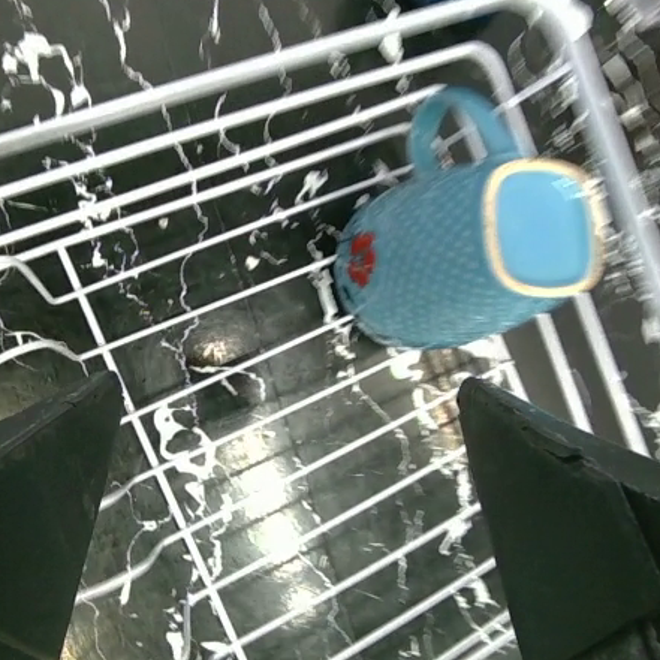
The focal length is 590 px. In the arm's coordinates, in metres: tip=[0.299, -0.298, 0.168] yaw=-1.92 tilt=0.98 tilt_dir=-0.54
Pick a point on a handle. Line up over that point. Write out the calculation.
Handle: at (455, 99)
Spot straight below the gripper: (211, 380)
Error right in the picture ≈ 0.093 m
Error up in the picture ≈ 0.125 m
Picture right, in the arm's axes = (cos(yaw), sin(yaw)) = (cos(-1.92), sin(-1.92)) = (-0.342, -0.940)
Picture up, in the arm's axes = (-sin(yaw), cos(yaw)) = (0.940, -0.342)
Move = error right · picture right + error up · picture up = 0.093 · (-0.342, -0.940) + 0.125 · (0.940, -0.342) = (0.086, -0.130) m
New position = tip + move = (0.299, -0.298) + (0.086, -0.130) = (0.385, -0.428) m
Length of the move = √(0.086² + (-0.130)²) = 0.156 m
Lined up to begin with (within 0.02 m)? 0.156 ≥ 0.02, so no
